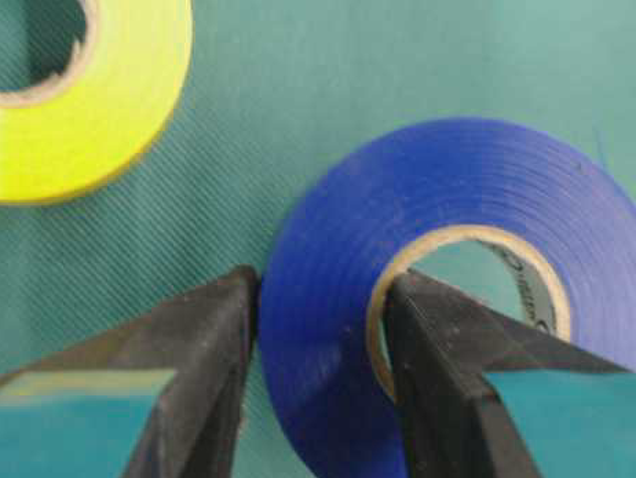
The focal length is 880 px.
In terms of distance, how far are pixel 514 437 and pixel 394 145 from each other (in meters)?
0.067

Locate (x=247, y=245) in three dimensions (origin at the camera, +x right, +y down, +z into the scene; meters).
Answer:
(-0.017, 0.002, 0.205)

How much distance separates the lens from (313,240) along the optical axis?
0.143m

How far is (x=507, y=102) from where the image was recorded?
0.725ft

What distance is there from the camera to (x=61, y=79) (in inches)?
7.01

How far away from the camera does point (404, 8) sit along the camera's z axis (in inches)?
8.48

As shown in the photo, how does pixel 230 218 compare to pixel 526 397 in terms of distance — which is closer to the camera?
pixel 526 397

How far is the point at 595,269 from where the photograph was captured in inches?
5.64

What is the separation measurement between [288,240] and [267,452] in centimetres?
8.0

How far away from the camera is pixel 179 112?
0.665 feet

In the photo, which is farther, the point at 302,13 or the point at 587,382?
the point at 302,13

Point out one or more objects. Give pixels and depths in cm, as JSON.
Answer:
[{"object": "blue tape", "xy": [471, 208], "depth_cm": 14.3}]

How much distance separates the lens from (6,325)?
7.60 inches

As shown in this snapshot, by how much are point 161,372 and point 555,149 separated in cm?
7.7

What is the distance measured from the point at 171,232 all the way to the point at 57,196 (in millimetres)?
30

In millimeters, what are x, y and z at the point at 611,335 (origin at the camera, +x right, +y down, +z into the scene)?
(47, 16, 143)

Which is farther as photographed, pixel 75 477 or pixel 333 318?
pixel 333 318

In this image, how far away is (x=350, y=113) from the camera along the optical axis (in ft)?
0.695
